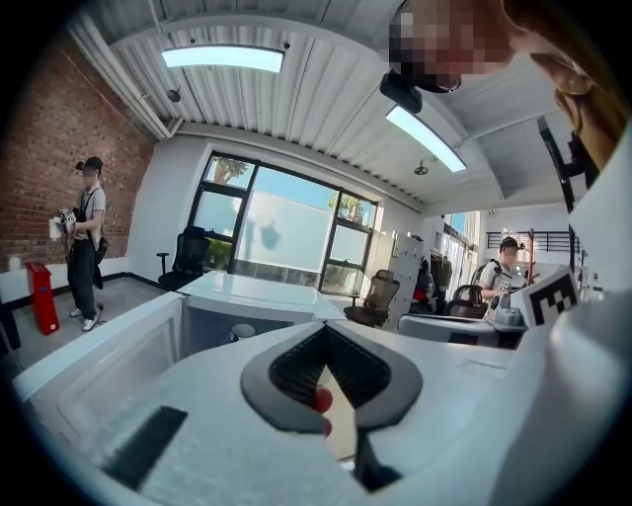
camera to the point at (383, 118) distance pls
Answer in meters. Answer in JSON. -> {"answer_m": 1.29}
What is the depth value of the point at (240, 218)? Answer in meters. Answer in JSON. -> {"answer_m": 2.31}
Is the point at (333, 287) nearer than 1.3 m to the camera or not? Answer in JSON. -> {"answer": false}
